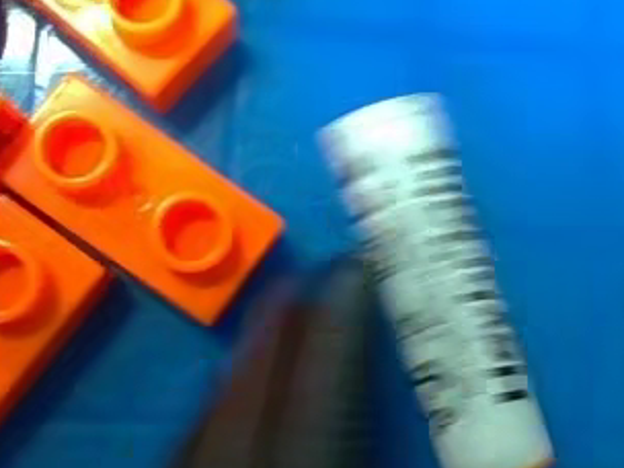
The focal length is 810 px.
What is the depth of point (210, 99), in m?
0.110
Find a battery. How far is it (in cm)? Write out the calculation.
Pixel: (393, 157)
Endpoints: (389, 313), (496, 277)
Span in the image = sqrt((496 - 389)^2 + (313 - 277)^2) = 113 px
True span: about 1.4 cm
Depth = focal length * true span / span in the image = 810 * 1.4 / 113 = 10.0 cm
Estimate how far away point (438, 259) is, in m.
0.101
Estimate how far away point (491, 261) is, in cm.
11.2
